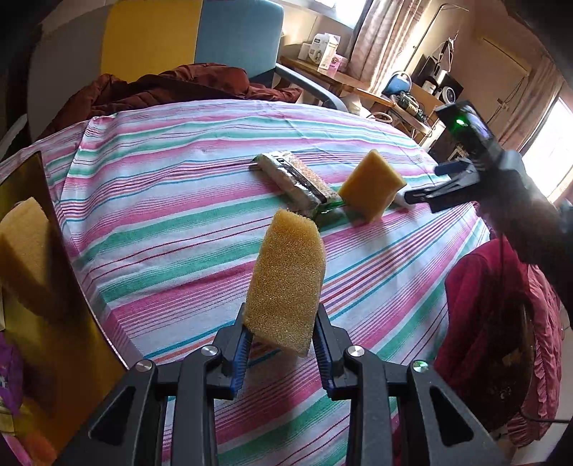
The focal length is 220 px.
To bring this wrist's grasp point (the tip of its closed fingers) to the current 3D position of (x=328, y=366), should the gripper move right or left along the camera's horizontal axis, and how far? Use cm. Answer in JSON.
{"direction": "right", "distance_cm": 1.8}

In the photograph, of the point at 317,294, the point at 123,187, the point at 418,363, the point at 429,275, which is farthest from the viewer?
the point at 429,275

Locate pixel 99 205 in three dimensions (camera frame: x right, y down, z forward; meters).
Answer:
(-0.173, -0.043, 0.153)

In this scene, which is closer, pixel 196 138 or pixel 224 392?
pixel 224 392

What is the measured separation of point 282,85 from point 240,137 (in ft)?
3.544

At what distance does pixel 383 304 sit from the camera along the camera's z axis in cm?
18.2

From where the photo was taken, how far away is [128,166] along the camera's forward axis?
186mm

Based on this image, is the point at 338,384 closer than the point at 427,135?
Yes

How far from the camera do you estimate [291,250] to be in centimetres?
11.1

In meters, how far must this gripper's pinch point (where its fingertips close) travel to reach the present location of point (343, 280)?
0.077

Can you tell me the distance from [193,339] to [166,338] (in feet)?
0.059

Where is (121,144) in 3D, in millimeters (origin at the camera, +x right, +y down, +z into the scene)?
(-203, -135, 201)

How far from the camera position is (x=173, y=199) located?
7.13 inches

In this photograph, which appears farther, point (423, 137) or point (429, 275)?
point (423, 137)

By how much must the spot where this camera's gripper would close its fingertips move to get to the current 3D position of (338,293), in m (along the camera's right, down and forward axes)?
(0.047, 0.000, 0.045)

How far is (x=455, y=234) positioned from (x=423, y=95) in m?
1.972

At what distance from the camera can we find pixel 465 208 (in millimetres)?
428

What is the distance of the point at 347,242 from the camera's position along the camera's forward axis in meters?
0.214

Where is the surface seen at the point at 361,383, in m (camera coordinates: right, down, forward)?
(0.027, 0.045, 0.061)

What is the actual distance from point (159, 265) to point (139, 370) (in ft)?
0.315

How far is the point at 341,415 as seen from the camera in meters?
0.118

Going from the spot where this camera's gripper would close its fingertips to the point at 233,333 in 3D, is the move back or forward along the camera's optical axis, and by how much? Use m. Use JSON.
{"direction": "back", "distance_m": 0.037}

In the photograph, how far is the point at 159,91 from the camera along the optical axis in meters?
0.324

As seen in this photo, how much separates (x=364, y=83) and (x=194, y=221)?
5.054 ft

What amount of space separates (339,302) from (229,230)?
108 millimetres

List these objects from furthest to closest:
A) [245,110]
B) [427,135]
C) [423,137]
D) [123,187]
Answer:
[423,137] → [427,135] → [245,110] → [123,187]

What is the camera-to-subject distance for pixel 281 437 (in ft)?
0.332
